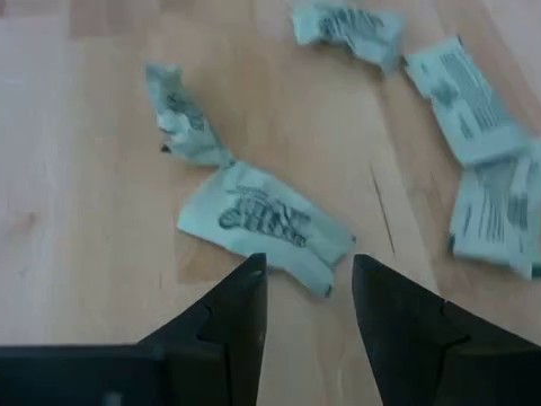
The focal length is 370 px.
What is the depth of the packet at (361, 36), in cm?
16.8
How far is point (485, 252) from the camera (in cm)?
12.8
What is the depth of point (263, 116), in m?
0.154
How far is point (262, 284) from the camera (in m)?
0.086
